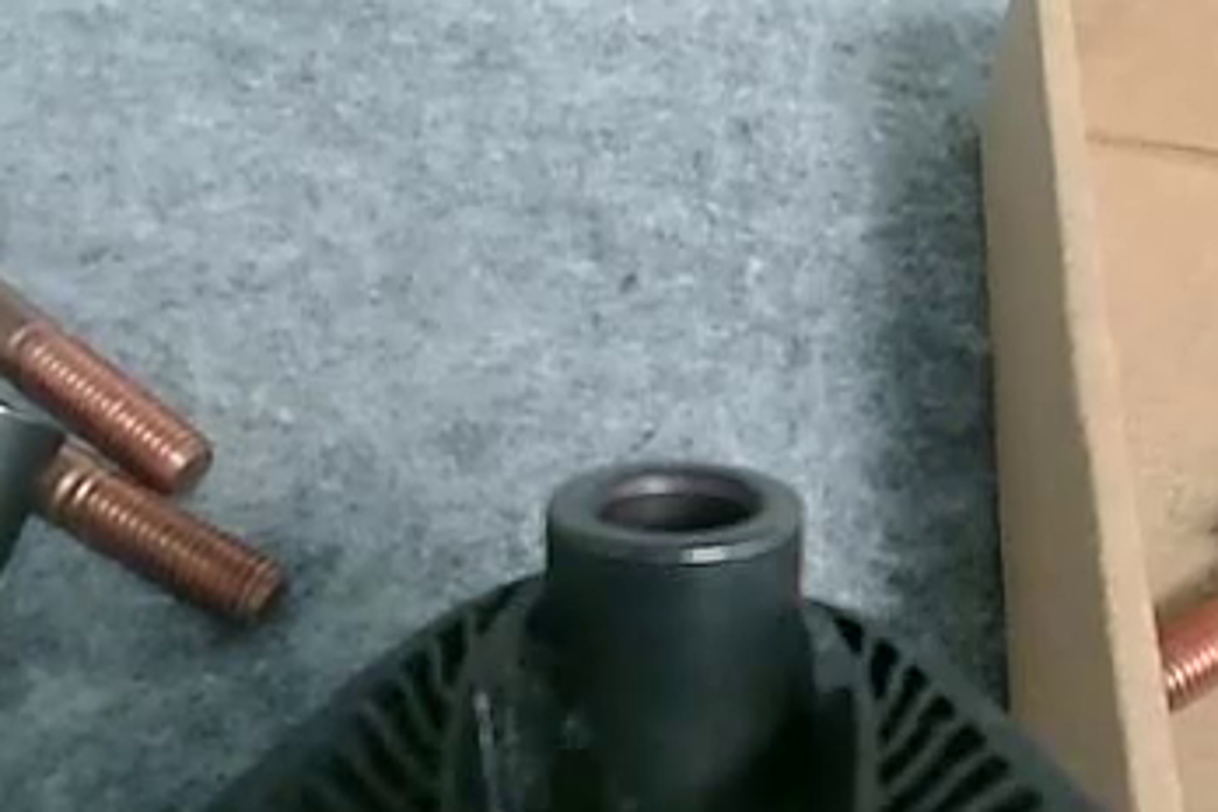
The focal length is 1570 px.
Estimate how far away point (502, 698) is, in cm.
11.0
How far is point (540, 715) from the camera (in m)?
0.112
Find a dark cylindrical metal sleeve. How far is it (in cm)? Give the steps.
Position in the image: (670, 628)
Endpoints: (558, 731), (789, 731)
Size in pixels = 789 − 558 = 231 px
Real size ≈ 1.7 cm
Distance = focal length × real size / size in pixels = 1570 × 1.7 / 231 = 11.6 cm
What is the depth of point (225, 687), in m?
0.191
